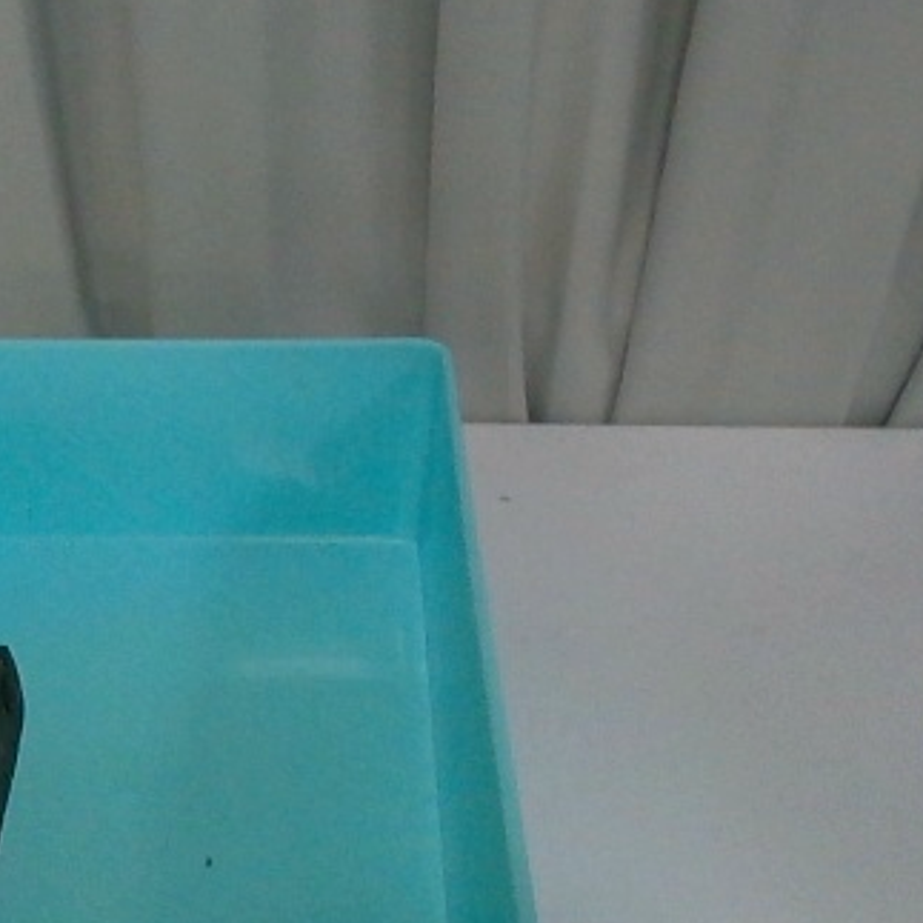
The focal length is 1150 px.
For the TCP to aim directly at the teal bin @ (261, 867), the required in-plane correction is 2 inches to the left and 10 inches down.
In this image, the depth of the teal bin is roughly 15 inches.
